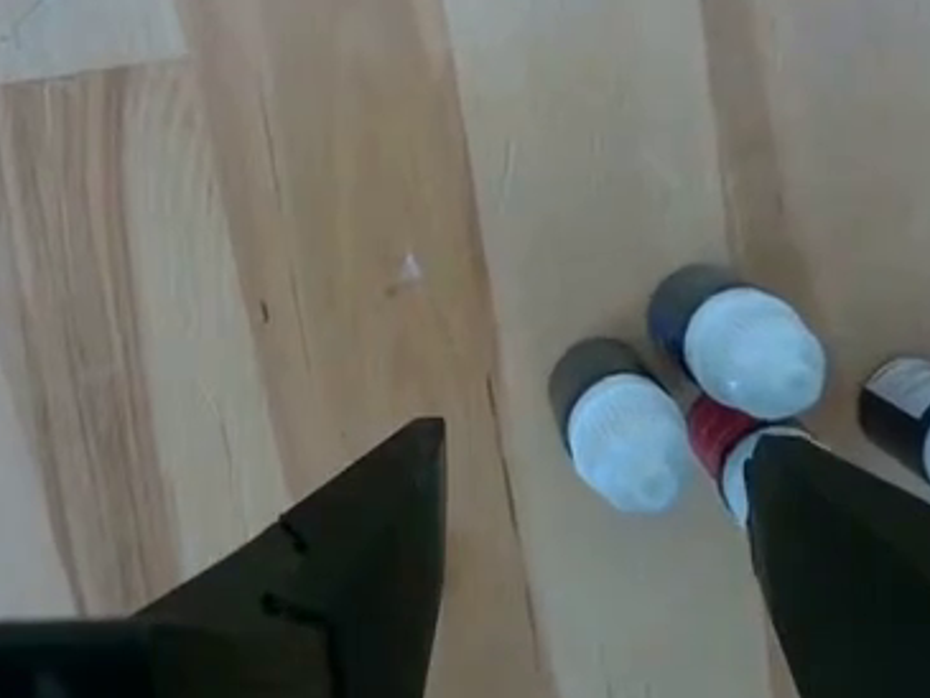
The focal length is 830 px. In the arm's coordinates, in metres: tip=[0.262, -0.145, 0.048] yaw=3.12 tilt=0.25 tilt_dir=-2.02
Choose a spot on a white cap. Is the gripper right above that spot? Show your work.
White cap: pixel (755, 355)
Where the gripper would land: (598, 444)
Gap right in the picture ≈ 0.021 m
Gap up in the picture ≈ 0.013 m
Picture right, in the arm's axes = (cos(yaw), sin(yaw)) = (cos(3.12), sin(3.12)) = (-1.000, 0.022)
Picture up, in the arm's axes = (-sin(yaw), cos(yaw)) = (-0.022, -1.000)
Move = gap right × picture right + gap up × picture up = 0.021 × (-1.000, 0.022) + 0.013 × (-0.022, -1.000) = (-0.021, -0.013) m
Target = tip + move = (0.262, -0.145) + (-0.021, -0.013) = (0.241, -0.158) m
Distance to move = √((-0.021)² + (-0.013)²) = 0.025 m
Lined up (within 0.02 m)? 0.025 ≥ 0.02, so no
